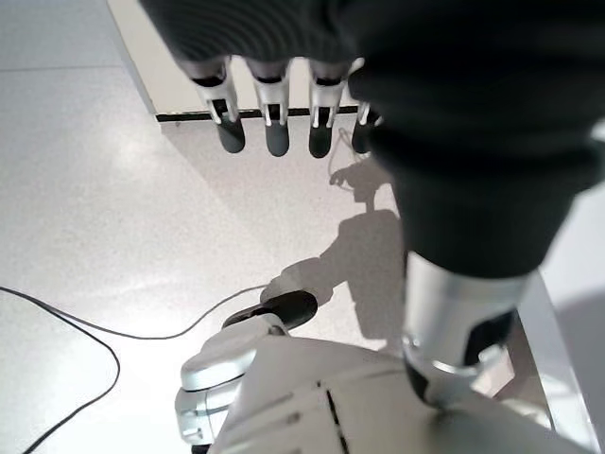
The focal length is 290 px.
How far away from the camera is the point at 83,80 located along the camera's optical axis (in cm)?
71.5

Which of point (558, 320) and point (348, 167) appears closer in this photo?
point (558, 320)

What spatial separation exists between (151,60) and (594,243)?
80.7 cm

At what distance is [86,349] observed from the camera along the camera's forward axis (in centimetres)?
56.8

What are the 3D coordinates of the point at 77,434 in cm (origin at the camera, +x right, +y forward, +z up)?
(-39.3, 51.8, -32.7)

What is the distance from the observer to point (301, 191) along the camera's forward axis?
714 millimetres

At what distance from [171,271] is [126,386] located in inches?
9.01

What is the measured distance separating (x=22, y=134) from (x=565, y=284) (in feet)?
3.711

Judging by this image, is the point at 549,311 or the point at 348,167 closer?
the point at 549,311

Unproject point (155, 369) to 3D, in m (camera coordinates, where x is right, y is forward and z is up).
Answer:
(-0.278, 0.568, -0.232)

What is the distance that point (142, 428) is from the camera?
525 millimetres

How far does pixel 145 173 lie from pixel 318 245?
0.434 metres

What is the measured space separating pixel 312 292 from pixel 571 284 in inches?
17.79

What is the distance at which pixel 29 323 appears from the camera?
0.568 meters

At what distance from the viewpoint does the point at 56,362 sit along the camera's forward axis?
1.828 ft

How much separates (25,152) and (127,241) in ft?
1.021

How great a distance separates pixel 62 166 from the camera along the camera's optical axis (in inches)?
25.86

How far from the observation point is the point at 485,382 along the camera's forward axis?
2.135 ft

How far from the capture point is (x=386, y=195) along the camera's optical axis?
2.413ft

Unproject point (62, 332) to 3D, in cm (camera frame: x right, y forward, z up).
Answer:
(-45.9, 57.0, -16.1)
